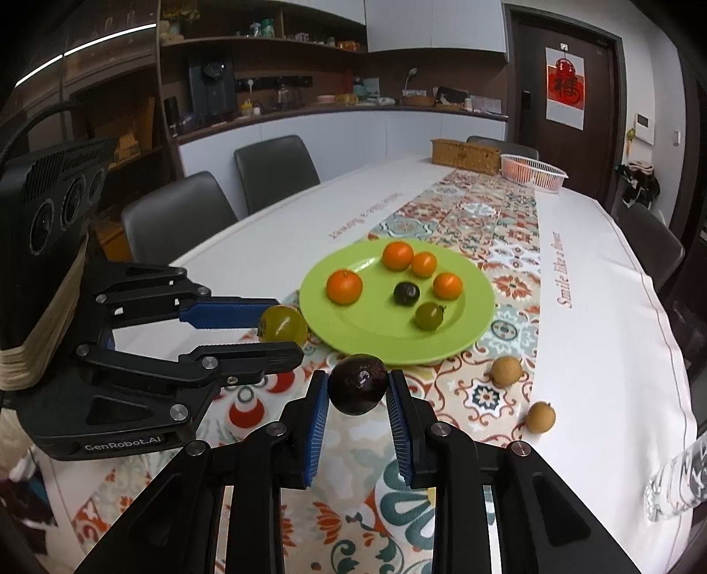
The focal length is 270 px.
distance camera to the yellow-green tomato seen at (x=283, y=326): 13 cm
measured depth of the dark purple fruit seen at (x=359, y=384): 11 cm
the point at (x=267, y=364) camera distance: 12 cm
